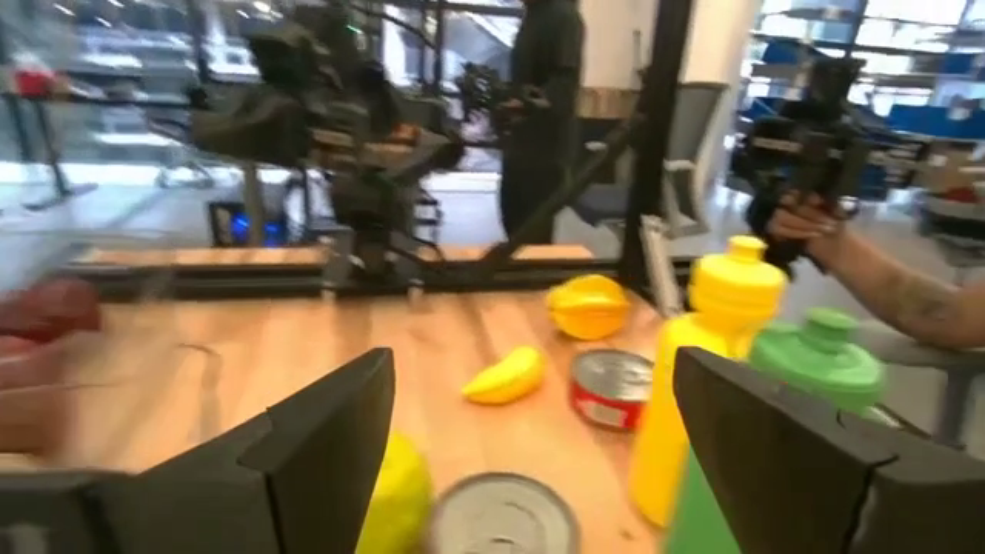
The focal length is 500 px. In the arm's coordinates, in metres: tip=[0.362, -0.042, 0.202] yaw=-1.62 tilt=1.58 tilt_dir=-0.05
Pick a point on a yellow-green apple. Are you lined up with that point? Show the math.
Yellow-green apple: at (391, 493)
Going straight down, the gripper lands: below the picture
Gap right in the picture ≈ -0.061 m
Gap up in the picture ≈ 0.120 m
Picture right, in the arm's axes = (cos(yaw), sin(yaw)) = (cos(-1.62), sin(-1.62)) = (-0.049, -0.999)
Picture up, in the arm's axes = (-sin(yaw), cos(yaw)) = (0.999, -0.049)
Move = gap right × picture right + gap up × picture up = -0.061 × (-0.049, -0.999) + 0.120 × (0.999, -0.049) = (0.123, 0.055) m
New position = tip + move = (0.362, -0.042) + (0.123, 0.055) = (0.485, 0.013) m
Length of the move = √(0.123² + 0.055²) = 0.135 m
Lined up (within 0.02 m)? 0.135 ≥ 0.02, so no
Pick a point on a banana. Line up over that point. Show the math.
Banana: at (508, 374)
Going straight down, the gripper lands: below the picture
Gap right in the picture ≈ 0.007 m
Gap up in the picture ≈ 0.298 m
Picture right, in the arm's axes = (cos(yaw), sin(yaw)) = (cos(-1.62), sin(-1.62)) = (-0.049, -0.999)
Picture up, in the arm's axes = (-sin(yaw), cos(yaw)) = (0.999, -0.049)
Move = gap right × picture right + gap up × picture up = 0.007 × (-0.049, -0.999) + 0.298 × (0.999, -0.049) = (0.297, -0.022) m
New position = tip + move = (0.362, -0.042) + (0.297, -0.022) = (0.659, -0.064) m
Length of the move = √(0.297² + (-0.022)²) = 0.298 m
Already lined up (within 0.02 m)? 0.298 ≥ 0.02, so no
